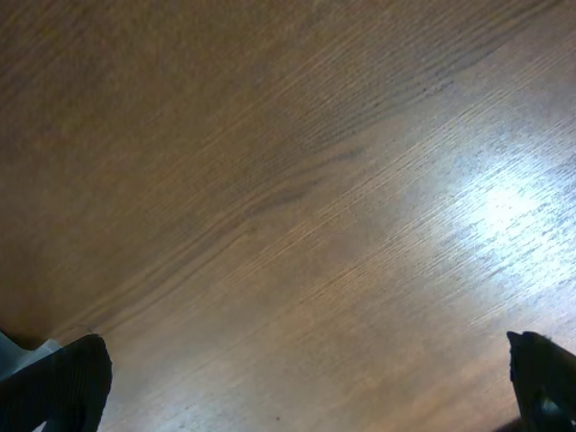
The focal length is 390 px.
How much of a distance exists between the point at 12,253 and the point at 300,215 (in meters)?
0.221

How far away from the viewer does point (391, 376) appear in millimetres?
347

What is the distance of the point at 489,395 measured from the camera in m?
0.358

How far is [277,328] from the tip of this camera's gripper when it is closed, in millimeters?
239

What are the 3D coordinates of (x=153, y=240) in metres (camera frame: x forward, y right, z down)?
(0.297, -0.102, 0.019)

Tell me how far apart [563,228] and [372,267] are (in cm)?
15.4

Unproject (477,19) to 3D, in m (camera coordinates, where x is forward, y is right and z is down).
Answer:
(0.249, 0.124, -0.128)

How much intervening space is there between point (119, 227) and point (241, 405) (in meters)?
0.193

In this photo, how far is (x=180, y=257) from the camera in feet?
0.991

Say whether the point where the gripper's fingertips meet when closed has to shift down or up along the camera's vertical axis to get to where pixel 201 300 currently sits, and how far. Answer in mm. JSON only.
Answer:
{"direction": "down", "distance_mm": 34}

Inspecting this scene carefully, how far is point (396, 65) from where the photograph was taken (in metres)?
0.258

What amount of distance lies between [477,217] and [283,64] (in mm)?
184

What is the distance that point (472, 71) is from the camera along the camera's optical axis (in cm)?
26.0

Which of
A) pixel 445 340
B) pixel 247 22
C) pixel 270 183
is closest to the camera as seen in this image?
pixel 247 22

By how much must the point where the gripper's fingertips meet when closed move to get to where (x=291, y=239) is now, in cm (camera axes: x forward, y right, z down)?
(20.4, 0.1, -1.7)

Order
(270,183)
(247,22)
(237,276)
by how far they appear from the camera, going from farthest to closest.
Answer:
(237,276), (270,183), (247,22)

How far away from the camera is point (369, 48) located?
10.01 inches

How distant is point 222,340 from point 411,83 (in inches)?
9.77

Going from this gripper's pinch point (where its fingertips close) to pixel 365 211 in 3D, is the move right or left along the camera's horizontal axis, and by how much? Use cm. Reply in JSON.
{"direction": "right", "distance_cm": 5.7}

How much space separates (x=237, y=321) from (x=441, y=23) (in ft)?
0.871

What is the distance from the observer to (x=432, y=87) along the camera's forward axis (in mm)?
263

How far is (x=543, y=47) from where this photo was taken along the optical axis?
0.256 meters

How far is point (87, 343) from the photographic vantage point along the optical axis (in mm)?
88

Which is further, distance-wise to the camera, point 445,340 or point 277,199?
point 445,340

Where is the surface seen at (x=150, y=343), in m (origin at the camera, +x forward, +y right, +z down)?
(0.329, -0.115, 0.107)

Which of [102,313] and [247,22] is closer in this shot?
[247,22]

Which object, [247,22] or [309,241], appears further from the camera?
[309,241]
